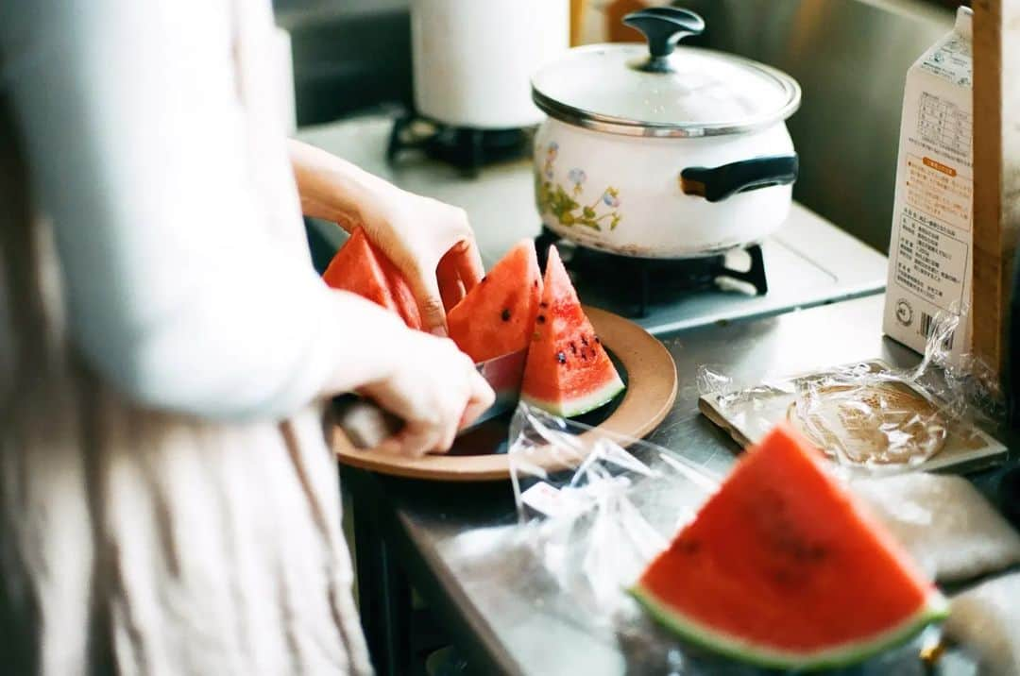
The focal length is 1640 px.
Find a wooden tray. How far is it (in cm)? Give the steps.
Position in the image: (620, 423)
Opposite edges: (345, 463), (675, 365)
Apparent span = √((675 - 345)² + (463 - 365)²) = 344 px
Physical span ≈ 23.1 cm
Distance = focal length · physical span / apparent span = 1640 · 23.1 / 344 = 110.1 cm
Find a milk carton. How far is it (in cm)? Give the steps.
Position in the image: (934, 196)
Opposite edges: (922, 349), (961, 8)
Apparent span = √((961 - 922)² + (349 - 8)²) = 343 px
Physical span ≈ 24.4 cm
Distance = focal length · physical span / apparent span = 1640 · 24.4 / 343 = 116.7 cm
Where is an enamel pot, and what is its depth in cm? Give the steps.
Position in the image: (664, 143)
Opposite edges: (537, 134), (797, 158)
Apparent span = √((797 - 537)² + (158 - 134)²) = 261 px
Physical span ≈ 19.9 cm
Distance = focal length · physical span / apparent span = 1640 · 19.9 / 261 = 125.0 cm
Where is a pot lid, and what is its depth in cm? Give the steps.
Position in the image: (664, 85)
Opposite edges: (534, 78), (799, 91)
Apparent span = √((799 - 534)² + (91 - 78)²) = 265 px
Physical span ≈ 20.5 cm
Distance = focal length · physical span / apparent span = 1640 · 20.5 / 265 = 126.9 cm
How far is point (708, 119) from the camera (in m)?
1.229
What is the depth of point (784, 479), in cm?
89.2
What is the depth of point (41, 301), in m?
0.868
